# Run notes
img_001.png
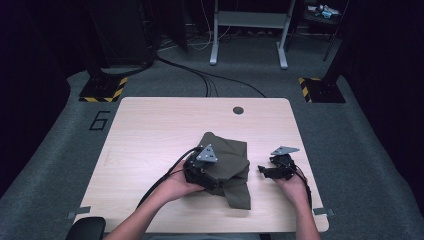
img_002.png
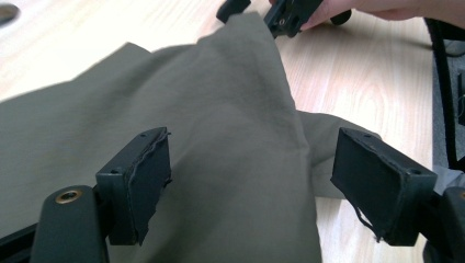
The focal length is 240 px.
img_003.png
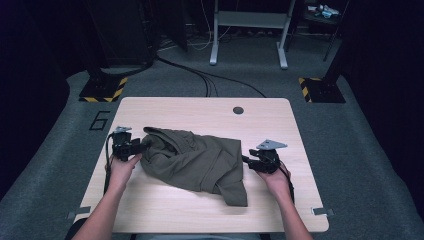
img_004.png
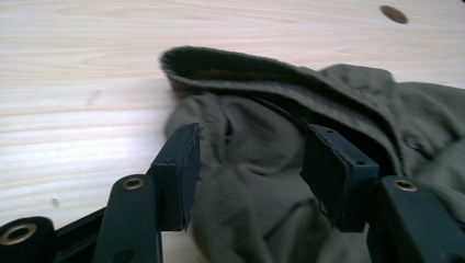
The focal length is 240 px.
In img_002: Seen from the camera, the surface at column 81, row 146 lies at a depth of 213 mm.
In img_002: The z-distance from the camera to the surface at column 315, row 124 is 234 mm.
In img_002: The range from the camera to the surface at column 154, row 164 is 88 mm.
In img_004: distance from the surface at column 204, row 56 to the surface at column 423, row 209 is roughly 167 mm
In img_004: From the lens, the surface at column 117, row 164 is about 163 mm away.
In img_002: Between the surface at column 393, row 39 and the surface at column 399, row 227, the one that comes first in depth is the surface at column 399, row 227.
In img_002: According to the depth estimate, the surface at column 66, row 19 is 308 mm from the camera.
